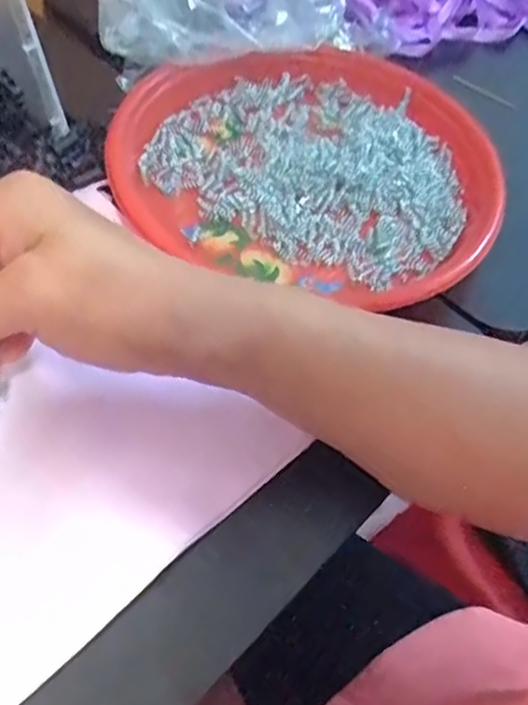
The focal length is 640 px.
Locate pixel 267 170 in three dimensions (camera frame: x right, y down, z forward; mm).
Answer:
(2, -114, 406)

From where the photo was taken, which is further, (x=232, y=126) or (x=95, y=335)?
(x=232, y=126)

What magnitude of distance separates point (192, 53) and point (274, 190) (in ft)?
0.407

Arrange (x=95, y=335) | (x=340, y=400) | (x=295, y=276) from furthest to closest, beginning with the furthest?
(x=295, y=276) → (x=340, y=400) → (x=95, y=335)

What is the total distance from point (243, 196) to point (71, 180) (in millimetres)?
106

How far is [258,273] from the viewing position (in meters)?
0.374

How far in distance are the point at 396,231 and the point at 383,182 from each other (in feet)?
0.117

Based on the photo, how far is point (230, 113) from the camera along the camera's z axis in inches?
17.55

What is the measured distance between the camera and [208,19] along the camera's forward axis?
0.436 m

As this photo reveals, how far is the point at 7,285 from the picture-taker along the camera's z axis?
22.2 cm

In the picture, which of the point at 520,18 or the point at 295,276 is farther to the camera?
the point at 520,18

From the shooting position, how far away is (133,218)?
355 millimetres

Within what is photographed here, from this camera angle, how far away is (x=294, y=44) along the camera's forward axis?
1.491ft

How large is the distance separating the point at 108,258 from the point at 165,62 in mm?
279

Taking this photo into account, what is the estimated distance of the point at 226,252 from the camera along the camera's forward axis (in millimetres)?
379

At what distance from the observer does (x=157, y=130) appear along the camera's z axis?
419 millimetres

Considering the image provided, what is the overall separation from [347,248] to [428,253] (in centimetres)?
5.0

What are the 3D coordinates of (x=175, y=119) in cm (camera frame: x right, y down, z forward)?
(-5.9, -15.7, 43.6)

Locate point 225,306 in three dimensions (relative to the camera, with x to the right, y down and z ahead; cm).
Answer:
(-1.5, -1.7, 24.6)

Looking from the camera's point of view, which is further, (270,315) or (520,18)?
(520,18)

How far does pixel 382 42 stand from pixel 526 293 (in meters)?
1.060

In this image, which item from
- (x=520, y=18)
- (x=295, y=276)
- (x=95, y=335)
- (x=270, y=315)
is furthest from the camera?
(x=520, y=18)

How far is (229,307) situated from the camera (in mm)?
247
